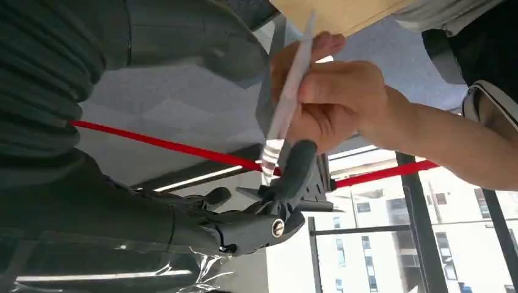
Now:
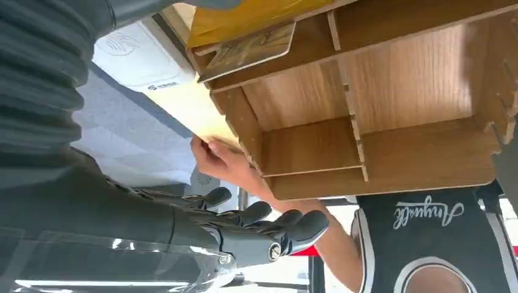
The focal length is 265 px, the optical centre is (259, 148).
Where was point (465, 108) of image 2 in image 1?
out of view
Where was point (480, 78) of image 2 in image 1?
out of view
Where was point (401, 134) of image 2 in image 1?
out of view
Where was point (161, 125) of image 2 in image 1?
[219, 80]
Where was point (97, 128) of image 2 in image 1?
[166, 100]
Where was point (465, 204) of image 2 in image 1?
out of view
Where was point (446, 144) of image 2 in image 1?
out of view
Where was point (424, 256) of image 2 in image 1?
out of view
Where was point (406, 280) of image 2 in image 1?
out of view
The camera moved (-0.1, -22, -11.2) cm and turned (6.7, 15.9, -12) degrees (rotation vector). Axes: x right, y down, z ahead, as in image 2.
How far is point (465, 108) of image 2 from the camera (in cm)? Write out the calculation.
Match in image 1: out of view, so can't triangulate
Depth ≈ 22.6 cm
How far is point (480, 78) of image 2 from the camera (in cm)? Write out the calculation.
Match in image 1: out of view, so can't triangulate
Depth ≈ 20.5 cm
